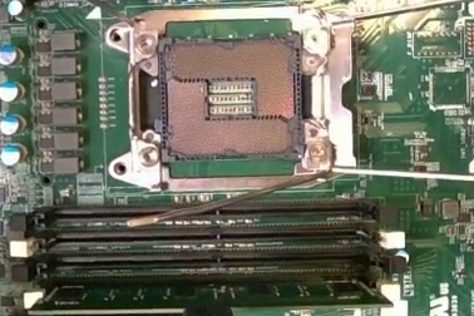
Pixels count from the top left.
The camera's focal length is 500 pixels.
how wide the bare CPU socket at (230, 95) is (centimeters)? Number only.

5.7

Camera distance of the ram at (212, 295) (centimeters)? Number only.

19.3

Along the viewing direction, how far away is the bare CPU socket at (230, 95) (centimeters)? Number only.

20.8

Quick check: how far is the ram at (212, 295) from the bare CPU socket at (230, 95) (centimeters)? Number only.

8.1

